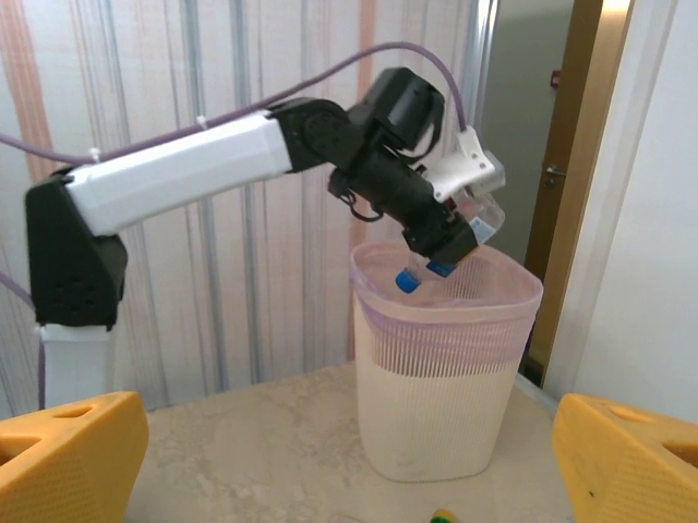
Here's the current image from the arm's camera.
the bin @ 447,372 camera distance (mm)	535
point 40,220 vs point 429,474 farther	point 429,474
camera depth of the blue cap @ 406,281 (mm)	570
